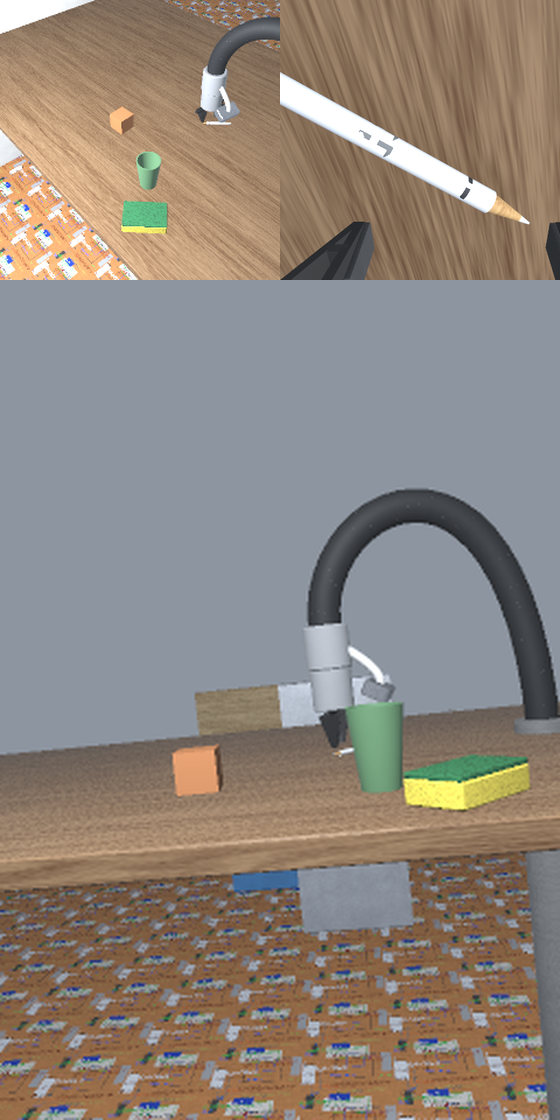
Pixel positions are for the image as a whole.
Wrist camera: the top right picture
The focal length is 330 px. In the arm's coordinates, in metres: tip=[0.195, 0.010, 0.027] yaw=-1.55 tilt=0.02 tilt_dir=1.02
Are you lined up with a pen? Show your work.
Pen: at (389, 147)
Where the gripper would land: (461, 200)
Error right in the image ≈ -0.020 m
Error up in the image ≈ 0.022 m
Image right, in the arm's axes = (cos(yaw), sin(yaw)) = (cos(-1.55), sin(-1.55)) = (0.021, -1.000)
Image up, in the arm's axes = (-sin(yaw), cos(yaw)) = (1.000, 0.021)
Move = error right · image right + error up · image up = -0.020 · (0.021, -1.000) + 0.022 · (1.000, 0.021) = (0.022, 0.020) m
Target = tip + move = (0.195, 0.010) + (0.022, 0.020) = (0.217, 0.030) m
Length of the move = √(0.022² + 0.020²) = 0.030 m
Lined up (within 0.02 m)? 0.030 ≥ 0.02, so no
